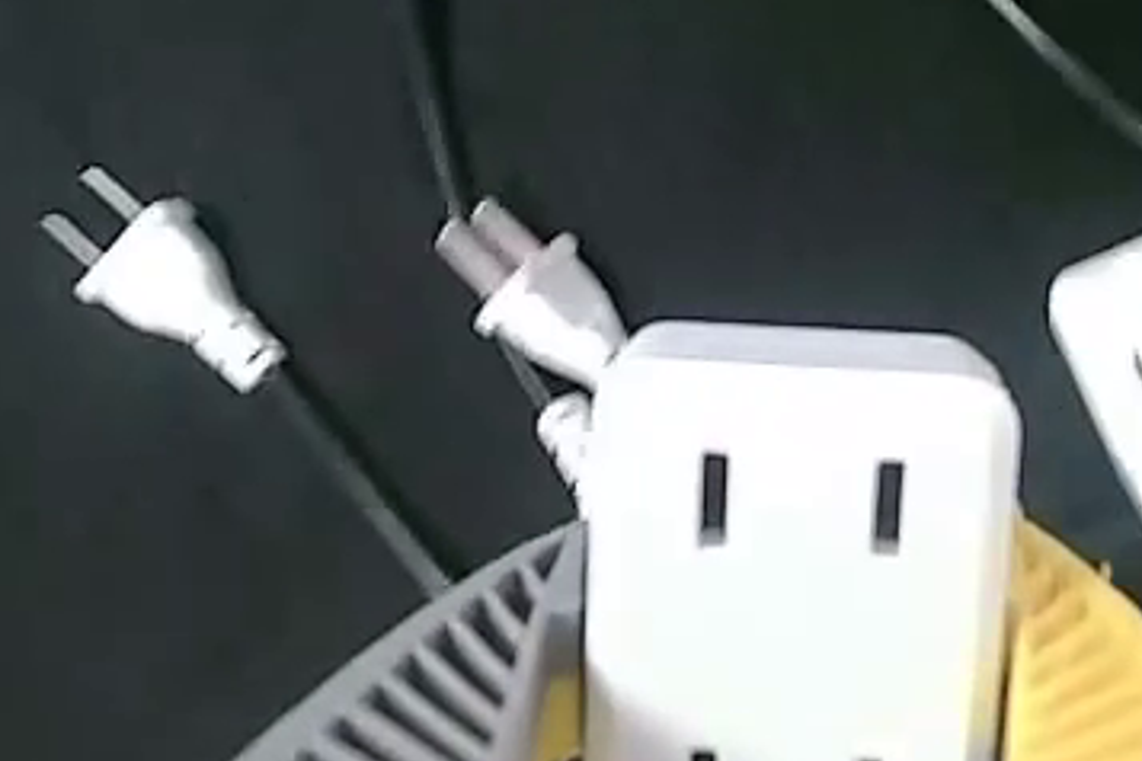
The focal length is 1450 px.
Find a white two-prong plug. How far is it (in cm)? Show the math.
Pixel: (161, 276)
Edges: (141, 327), (198, 227)
Size in the image = sqrt((198 - 141)^2 + (327 - 227)^2) = 115 px
Physical size ≈ 2.3 cm
Depth = focal length * physical size / size in the image = 1450 * 2.3 / 115 = 29.0 cm
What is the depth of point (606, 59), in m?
0.28
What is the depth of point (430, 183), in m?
0.29
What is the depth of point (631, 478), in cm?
11.5
